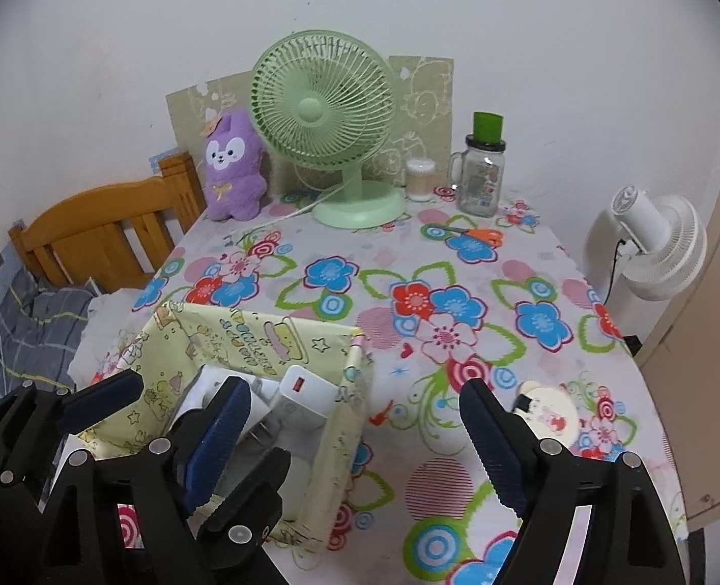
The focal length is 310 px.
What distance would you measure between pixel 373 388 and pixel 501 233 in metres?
0.36

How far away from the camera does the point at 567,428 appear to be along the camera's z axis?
0.23 metres

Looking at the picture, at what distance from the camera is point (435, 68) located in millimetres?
478

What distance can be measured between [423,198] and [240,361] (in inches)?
18.21

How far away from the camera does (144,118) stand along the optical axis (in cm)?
51.0

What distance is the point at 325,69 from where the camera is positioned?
32.1 cm

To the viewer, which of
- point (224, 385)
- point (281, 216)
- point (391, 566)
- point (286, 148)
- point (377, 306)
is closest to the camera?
point (224, 385)

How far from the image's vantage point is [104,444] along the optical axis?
15.0 centimetres

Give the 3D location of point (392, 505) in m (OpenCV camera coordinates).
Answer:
(0.027, 0.170, 0.208)

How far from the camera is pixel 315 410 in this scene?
0.706ft

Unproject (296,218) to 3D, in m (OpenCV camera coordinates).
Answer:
(-0.118, -0.138, 0.563)

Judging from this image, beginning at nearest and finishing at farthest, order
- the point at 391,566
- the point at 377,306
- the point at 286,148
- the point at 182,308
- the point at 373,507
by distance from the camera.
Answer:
the point at 391,566 < the point at 373,507 < the point at 182,308 < the point at 377,306 < the point at 286,148

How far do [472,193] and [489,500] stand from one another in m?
0.47

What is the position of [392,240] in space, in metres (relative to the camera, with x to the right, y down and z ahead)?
(0.051, -0.081, 0.485)

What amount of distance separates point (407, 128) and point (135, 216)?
27.21 inches

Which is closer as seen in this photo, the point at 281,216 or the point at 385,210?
the point at 385,210

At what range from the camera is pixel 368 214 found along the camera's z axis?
1.704ft

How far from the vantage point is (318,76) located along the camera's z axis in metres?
0.33

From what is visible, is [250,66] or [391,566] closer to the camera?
[391,566]

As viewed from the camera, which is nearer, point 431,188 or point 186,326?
point 186,326

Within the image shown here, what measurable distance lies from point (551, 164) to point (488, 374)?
57.3 cm

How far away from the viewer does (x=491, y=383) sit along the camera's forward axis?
28.7 centimetres

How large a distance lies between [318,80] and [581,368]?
0.47 meters
